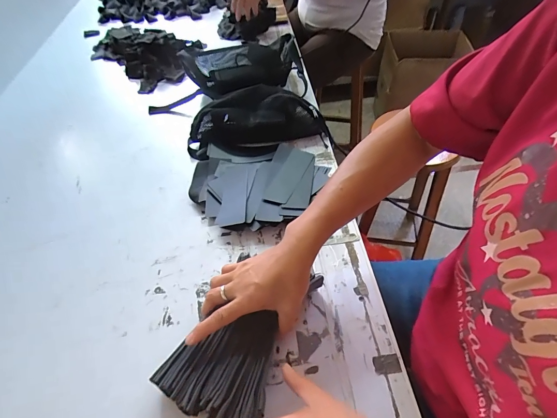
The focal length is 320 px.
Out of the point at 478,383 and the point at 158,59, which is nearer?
the point at 478,383

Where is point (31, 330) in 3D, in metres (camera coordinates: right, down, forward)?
(-0.343, 0.169, 0.446)

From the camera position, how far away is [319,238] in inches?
14.96

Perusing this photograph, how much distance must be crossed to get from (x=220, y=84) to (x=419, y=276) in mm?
626

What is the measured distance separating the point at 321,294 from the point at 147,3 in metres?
1.302

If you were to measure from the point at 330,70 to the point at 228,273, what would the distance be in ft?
2.932

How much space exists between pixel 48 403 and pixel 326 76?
3.566 feet

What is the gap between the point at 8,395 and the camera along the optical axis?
39.5 cm

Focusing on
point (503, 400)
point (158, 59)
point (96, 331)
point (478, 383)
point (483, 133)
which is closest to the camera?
point (503, 400)

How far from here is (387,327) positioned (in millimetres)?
427

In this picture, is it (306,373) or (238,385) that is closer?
(238,385)

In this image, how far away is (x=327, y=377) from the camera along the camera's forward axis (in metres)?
0.393

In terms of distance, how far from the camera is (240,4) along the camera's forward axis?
1007 millimetres

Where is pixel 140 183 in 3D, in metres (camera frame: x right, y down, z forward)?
(-0.271, -0.049, 0.626)

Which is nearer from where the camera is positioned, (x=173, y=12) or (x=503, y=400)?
(x=503, y=400)

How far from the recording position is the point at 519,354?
0.740 ft

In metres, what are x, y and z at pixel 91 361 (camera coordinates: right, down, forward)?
(-0.245, 0.200, 0.421)

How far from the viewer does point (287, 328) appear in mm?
391

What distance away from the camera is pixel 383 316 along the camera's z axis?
43.7cm

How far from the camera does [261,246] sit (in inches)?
20.54

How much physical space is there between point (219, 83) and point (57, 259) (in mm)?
524

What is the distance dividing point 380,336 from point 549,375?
23.0 cm

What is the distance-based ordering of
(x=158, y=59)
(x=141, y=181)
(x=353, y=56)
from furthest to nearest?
(x=353, y=56), (x=158, y=59), (x=141, y=181)
